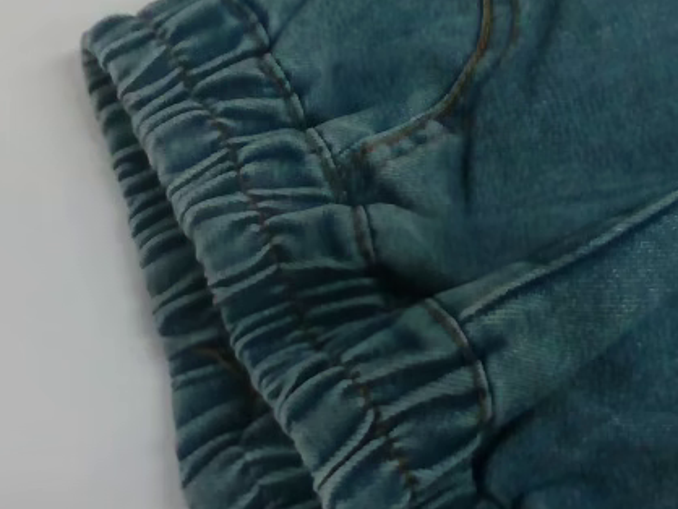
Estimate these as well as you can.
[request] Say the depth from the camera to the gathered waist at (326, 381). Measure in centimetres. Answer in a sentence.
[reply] The gathered waist at (326, 381) sits 24.2 centimetres from the camera.
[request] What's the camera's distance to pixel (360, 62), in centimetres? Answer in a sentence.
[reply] From where the picture was taken, pixel (360, 62) is about 29.4 centimetres away.
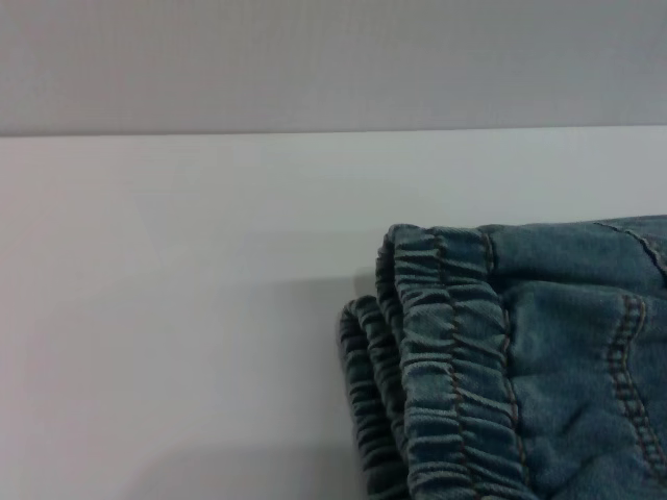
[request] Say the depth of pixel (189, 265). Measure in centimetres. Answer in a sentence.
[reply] Pixel (189, 265) sits 28.8 centimetres from the camera.
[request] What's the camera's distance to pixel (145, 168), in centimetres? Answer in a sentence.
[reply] From where the picture was taken, pixel (145, 168) is about 32.7 centimetres away.
